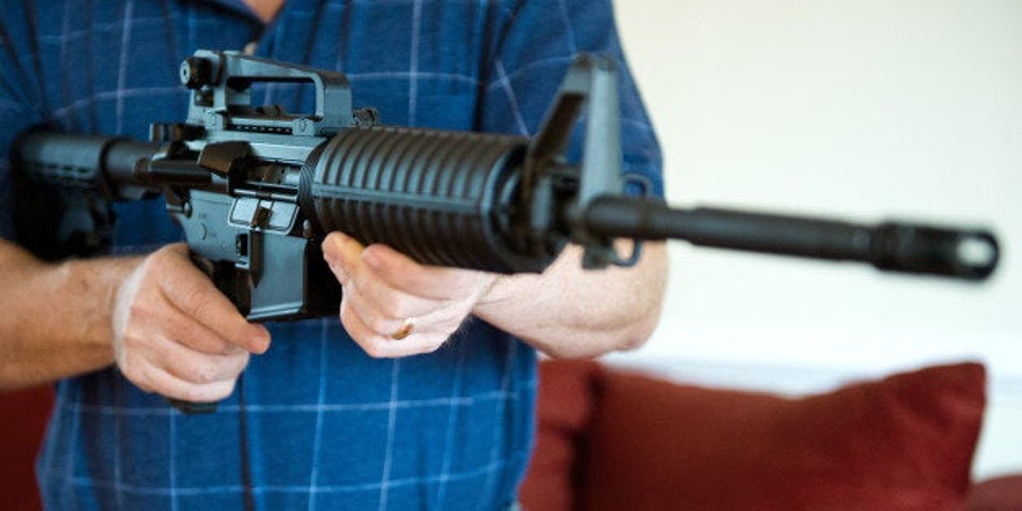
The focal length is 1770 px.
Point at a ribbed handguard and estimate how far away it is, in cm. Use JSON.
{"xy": [422, 196], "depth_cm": 107.2}
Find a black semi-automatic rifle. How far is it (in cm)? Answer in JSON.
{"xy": [404, 189], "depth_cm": 108.2}
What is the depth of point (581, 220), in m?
1.01
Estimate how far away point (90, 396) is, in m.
1.56
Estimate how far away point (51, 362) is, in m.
1.50
